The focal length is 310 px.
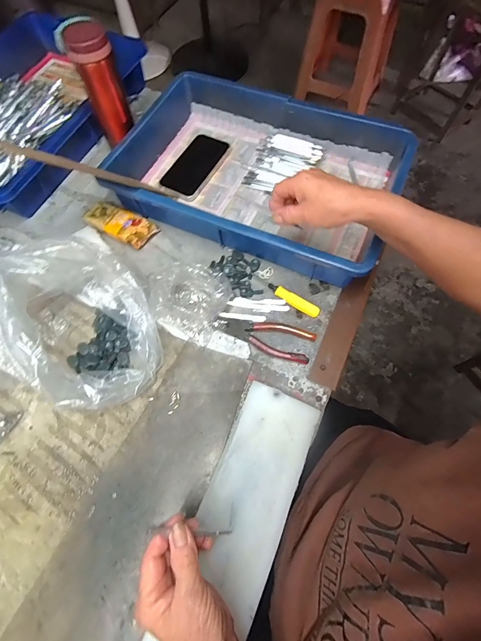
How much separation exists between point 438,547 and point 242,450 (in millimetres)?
210

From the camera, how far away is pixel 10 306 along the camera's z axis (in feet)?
1.144

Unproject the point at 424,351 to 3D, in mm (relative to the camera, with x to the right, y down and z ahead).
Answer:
(626, 105, 1054)

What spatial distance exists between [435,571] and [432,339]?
1025mm

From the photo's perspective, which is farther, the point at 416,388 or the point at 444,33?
the point at 444,33

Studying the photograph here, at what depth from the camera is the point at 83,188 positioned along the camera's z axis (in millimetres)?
563

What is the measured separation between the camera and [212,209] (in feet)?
1.724

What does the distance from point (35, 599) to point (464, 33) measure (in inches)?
92.68

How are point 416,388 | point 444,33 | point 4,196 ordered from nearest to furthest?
point 4,196
point 416,388
point 444,33

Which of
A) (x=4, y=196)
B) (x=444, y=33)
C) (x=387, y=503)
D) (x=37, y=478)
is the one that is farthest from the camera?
(x=444, y=33)

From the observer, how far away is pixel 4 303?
13.49 inches

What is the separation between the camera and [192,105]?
59.6cm

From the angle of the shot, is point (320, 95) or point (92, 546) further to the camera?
point (320, 95)

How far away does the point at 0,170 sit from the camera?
0.492m

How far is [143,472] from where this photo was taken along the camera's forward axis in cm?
37.2

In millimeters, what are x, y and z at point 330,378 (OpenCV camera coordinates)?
(119, 76, 410)

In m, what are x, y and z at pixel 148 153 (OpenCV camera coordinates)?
(-0.164, -0.298, 0.552)

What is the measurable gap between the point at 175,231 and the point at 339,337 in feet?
1.029

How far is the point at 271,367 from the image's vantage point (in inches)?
16.59

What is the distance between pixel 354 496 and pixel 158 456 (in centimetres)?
22.3

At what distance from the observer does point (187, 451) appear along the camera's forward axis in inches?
14.93

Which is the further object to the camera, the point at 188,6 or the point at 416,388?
the point at 188,6

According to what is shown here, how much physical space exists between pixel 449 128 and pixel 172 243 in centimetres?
165.7
